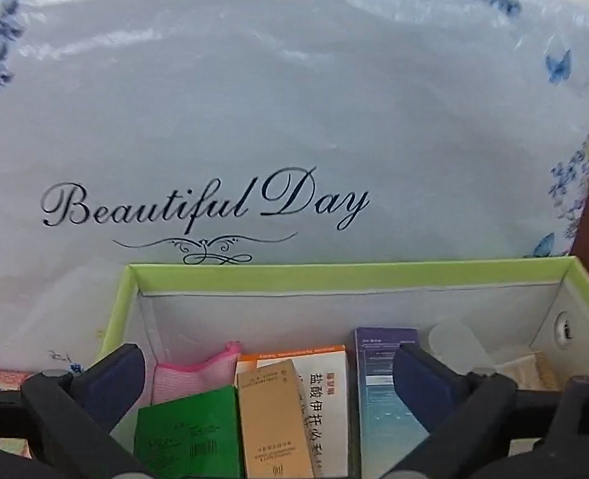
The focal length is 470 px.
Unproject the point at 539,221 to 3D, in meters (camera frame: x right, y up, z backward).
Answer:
(0.153, 0.011, -0.261)

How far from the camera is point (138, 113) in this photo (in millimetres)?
200

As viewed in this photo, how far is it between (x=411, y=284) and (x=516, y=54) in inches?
5.51

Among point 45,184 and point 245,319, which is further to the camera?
point 245,319

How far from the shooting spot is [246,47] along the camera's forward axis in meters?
0.191

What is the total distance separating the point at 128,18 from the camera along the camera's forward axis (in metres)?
0.176

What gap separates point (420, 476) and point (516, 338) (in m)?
0.269

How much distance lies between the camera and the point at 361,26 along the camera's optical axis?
0.625 feet

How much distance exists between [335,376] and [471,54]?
0.597ft

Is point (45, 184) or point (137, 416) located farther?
point (137, 416)

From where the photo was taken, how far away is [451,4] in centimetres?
18.8

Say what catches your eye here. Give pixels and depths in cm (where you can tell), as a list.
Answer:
- white-orange box (323, 394): 24.0 cm
- green packet (189, 431): 21.7 cm
- tan narrow box (275, 422): 20.8 cm
- green storage box (355, 272): 25.5 cm
- frosted plastic case (456, 342): 26.8 cm
- purple-teal box (384, 375)

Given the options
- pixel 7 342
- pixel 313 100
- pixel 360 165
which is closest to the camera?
pixel 313 100

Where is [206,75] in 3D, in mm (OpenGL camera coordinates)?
(-39, 73, -195)

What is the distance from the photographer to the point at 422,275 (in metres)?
0.259

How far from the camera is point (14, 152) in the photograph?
0.200 meters

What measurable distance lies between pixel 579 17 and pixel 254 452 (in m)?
0.276

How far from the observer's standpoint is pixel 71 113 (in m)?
0.195
